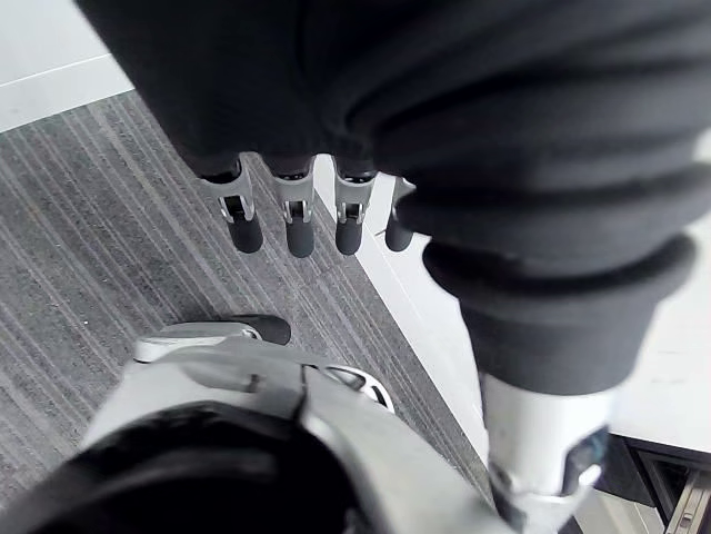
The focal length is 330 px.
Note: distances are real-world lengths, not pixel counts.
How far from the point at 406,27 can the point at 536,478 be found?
83 millimetres

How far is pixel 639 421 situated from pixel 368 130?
58.2 cm

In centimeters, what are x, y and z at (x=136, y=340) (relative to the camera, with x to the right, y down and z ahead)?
(-35.2, 10.0, 51.6)

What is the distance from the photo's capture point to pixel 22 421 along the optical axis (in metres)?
0.464

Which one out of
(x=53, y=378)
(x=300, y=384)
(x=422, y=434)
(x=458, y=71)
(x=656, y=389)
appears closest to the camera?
(x=458, y=71)

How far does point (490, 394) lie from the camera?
7.0 cm

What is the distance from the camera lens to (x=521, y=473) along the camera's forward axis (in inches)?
2.74

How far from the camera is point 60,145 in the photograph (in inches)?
19.69

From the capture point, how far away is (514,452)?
0.069 meters

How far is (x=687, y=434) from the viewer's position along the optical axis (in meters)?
0.407

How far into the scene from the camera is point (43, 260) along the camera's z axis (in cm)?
47.3

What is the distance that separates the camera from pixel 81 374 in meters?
0.492

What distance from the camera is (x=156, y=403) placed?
105 millimetres

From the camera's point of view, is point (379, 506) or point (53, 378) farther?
point (53, 378)

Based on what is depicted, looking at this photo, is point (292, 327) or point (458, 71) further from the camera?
point (292, 327)

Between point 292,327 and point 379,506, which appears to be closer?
point 379,506

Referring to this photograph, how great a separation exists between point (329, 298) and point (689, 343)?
53.3 cm

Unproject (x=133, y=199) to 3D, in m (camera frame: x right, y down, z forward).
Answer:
(-0.370, -0.121, 0.538)

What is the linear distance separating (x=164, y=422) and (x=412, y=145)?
0.323 feet

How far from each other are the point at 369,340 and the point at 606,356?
26.76 inches

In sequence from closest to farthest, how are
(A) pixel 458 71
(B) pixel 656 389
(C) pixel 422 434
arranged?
(A) pixel 458 71, (B) pixel 656 389, (C) pixel 422 434

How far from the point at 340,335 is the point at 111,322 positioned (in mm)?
383

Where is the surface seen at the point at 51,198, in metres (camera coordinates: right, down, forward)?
(-0.456, -0.111, 0.487)
